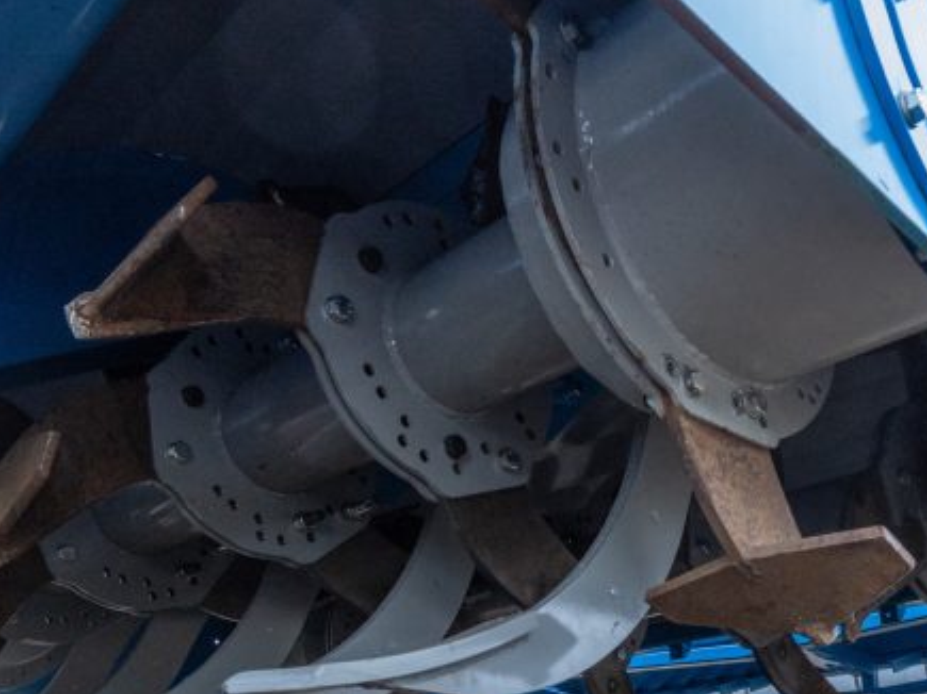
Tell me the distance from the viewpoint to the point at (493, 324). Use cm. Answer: Its depth is about 132.5 cm.
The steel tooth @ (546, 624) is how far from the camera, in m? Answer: Looks like 1.246 m.
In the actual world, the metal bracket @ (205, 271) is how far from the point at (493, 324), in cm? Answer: Somewhere around 30.4 cm.
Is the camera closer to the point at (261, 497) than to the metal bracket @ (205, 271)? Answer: no
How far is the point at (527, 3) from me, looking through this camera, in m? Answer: The camera is 1.131 m from the point at (527, 3).
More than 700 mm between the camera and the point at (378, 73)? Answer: yes
